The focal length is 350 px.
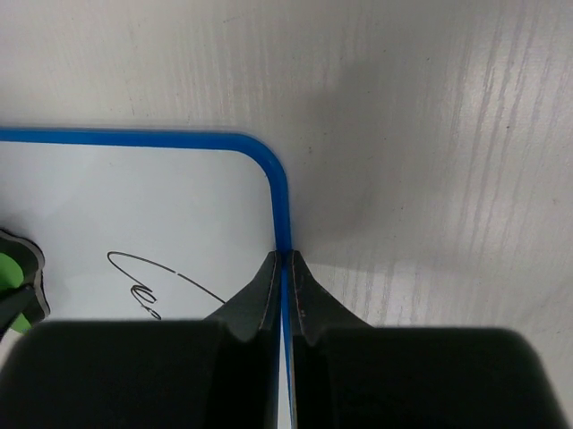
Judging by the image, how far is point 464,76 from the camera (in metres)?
0.10

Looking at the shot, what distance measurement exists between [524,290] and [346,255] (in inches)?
2.65

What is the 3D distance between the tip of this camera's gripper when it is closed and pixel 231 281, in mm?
35

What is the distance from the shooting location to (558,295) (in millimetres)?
126

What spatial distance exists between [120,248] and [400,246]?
141mm

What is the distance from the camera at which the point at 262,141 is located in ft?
0.44

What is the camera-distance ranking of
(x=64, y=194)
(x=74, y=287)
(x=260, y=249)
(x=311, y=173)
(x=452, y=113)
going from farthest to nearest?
(x=74, y=287), (x=64, y=194), (x=260, y=249), (x=311, y=173), (x=452, y=113)

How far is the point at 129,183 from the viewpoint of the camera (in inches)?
6.36

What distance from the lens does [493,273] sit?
130 mm

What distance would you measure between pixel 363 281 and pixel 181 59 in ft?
0.37

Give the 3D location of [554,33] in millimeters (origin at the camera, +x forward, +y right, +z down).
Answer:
(95, 73, -51)

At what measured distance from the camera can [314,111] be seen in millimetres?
122

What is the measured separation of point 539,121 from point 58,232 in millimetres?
226

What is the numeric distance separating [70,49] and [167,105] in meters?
0.05

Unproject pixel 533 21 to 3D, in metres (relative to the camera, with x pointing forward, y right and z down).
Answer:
(0.095, 0.067, -0.054)

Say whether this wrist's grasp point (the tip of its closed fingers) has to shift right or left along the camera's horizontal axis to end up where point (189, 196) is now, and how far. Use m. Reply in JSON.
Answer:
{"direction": "left", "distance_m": 0.042}

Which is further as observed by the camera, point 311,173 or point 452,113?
point 311,173

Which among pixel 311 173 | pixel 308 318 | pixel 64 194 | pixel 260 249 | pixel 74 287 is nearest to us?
pixel 308 318

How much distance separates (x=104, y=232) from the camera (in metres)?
0.18

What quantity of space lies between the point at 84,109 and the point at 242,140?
76 mm

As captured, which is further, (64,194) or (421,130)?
(64,194)

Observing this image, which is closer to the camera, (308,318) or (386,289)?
(308,318)

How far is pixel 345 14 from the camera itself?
0.350ft

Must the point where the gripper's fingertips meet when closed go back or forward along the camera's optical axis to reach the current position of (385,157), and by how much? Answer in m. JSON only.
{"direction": "back", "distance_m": 0.027}

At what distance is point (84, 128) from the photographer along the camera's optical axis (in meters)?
0.16

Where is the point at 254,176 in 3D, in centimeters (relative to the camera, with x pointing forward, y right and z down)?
(14.0, -1.3, -1.7)

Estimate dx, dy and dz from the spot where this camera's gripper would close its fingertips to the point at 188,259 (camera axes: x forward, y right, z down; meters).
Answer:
(0.022, -0.047, 0.002)
